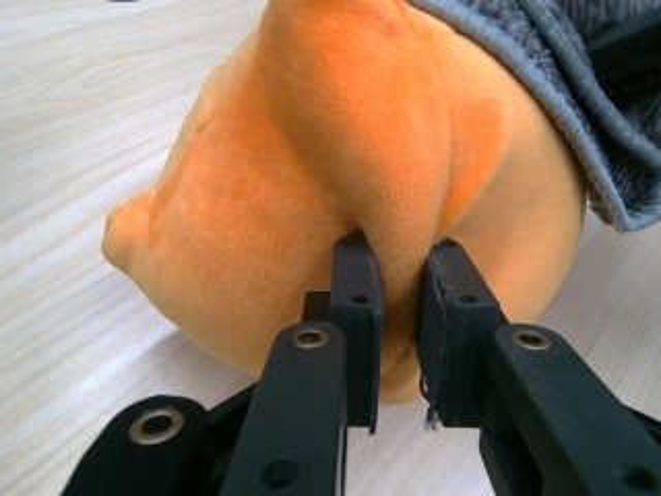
[request] What's the as-the-crow-flies distance from pixel (385, 36) to pixel (606, 236)? Give it in centimetres. Format: JSON
[reply] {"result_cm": 19.1}
[request] How far is pixel (352, 48) to pixel (73, 447)? Give it in centimetres. Format: JSON
[reply] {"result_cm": 14.5}
[request] Estimate how far from the lens pixel (606, 236) is. Give it in centimetres. Format: JSON
[reply] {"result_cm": 23.1}
[request] Please tell me the depth of pixel (73, 447) as seen from the camera. Give it in centimetres. Format: JSON
[reply] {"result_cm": 14.6}
[request] Can you tell me whether pixel (201, 52) or pixel (385, 36) is closer to the camera? Format: JSON
[reply] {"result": "pixel (385, 36)"}
